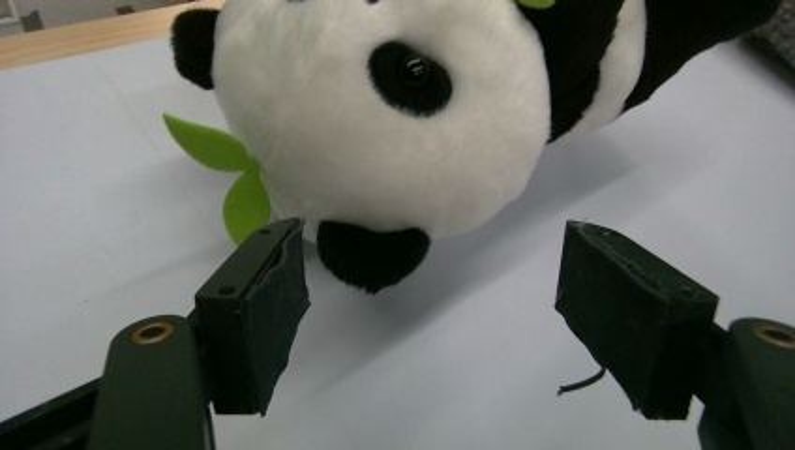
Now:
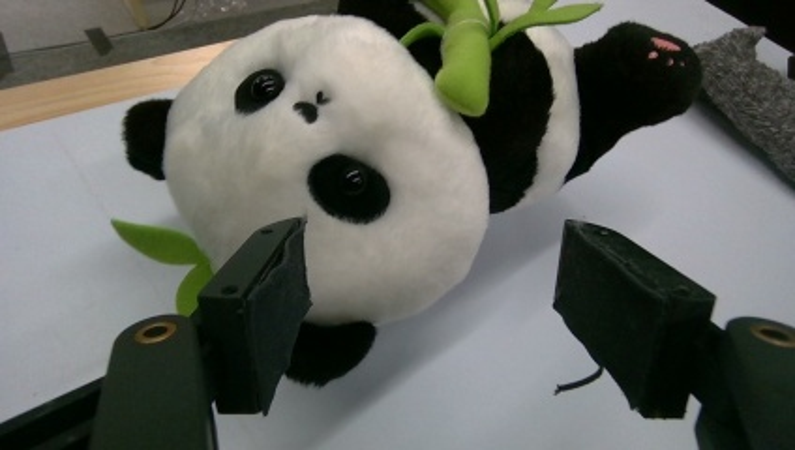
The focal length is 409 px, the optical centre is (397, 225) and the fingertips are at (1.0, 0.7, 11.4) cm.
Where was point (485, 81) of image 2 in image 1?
out of view
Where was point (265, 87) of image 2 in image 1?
out of view
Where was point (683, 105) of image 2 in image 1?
[768, 11]
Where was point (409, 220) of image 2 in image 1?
[472, 114]
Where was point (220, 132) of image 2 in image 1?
[274, 21]
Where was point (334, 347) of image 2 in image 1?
[386, 254]
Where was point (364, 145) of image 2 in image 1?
[428, 30]
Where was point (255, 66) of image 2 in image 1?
out of view
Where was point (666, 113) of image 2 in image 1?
[745, 24]
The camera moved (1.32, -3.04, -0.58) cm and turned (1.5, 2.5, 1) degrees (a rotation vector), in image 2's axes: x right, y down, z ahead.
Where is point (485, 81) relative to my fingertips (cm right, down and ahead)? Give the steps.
In image 1: out of view, so can't triangulate
Estimated depth ≈ 13.9 cm
Right of the camera = (x - centre x) × depth / focal length = (485 - 397) × 13.9 / 409 = 3.0 cm
Down from the camera = (y - centre y) × depth / focal length = (81 - 225) × 13.9 / 409 = -4.9 cm
Offset = (right, down, depth) - fingertips = (3.0, -4.9, 13.9) - (1.0, 0.7, 11.4) = (2.0, -5.6, 2.5) cm
If I closed now, would that point be between the fingertips? no
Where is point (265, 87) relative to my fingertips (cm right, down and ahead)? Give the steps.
In image 1: out of view, so can't triangulate
Estimated depth ≈ 14.0 cm
Right of the camera = (x - centre x) × depth / focal length = (265 - 397) × 14.0 / 409 = -4.5 cm
Down from the camera = (y - centre y) × depth / focal length = (87 - 225) × 14.0 / 409 = -4.7 cm
Offset = (right, down, depth) - fingertips = (-4.5, -4.7, 14.0) - (1.0, 0.7, 11.4) = (-5.5, -5.4, 2.6) cm
If I closed now, would that point be between the fingertips? no
